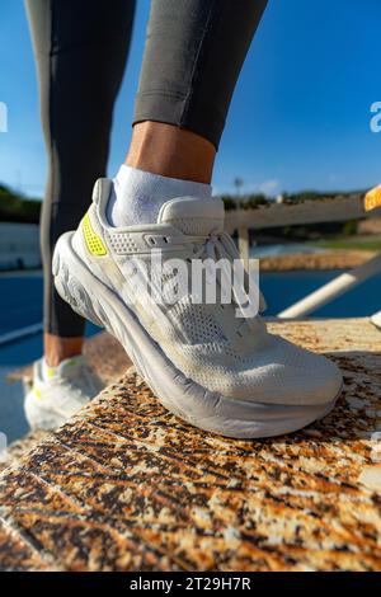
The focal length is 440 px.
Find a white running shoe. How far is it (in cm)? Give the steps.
Pixel: (191, 332)
Edge pixels: (81, 225), (302, 426)
Size in the image = sqrt((302 - 81)^2 + (426 - 225)^2) = 299 px
Real size ≈ 25.2 cm
Depth = focal length * real size / size in the image = 440 * 25.2 / 299 = 37.1 cm
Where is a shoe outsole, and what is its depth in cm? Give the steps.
Pixel: (163, 367)
Edge pixels: (53, 273), (272, 436)
Size in the image = sqrt((272 - 53)^2 + (436 - 273)^2) = 273 px
Real size ≈ 23.0 cm
Depth = focal length * real size / size in the image = 440 * 23.0 / 273 = 37.1 cm
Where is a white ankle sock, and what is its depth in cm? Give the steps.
Pixel: (146, 196)
Edge pixels: (108, 203), (208, 184)
Size in the image = sqrt((208 - 108)^2 + (203 - 184)^2) = 102 px
Real size ≈ 9.2 cm
Depth = focal length * real size / size in the image = 440 * 9.2 / 102 = 39.7 cm
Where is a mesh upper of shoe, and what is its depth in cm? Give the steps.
Pixel: (221, 330)
Edge pixels: (94, 211), (295, 402)
Size in the image = sqrt((295 - 94)^2 + (402 - 211)^2) = 277 px
Real size ≈ 23.0 cm
Depth = focal length * real size / size in the image = 440 * 23.0 / 277 = 36.5 cm
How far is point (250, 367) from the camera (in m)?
0.354
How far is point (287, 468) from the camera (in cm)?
31.3
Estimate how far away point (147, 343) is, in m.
0.381
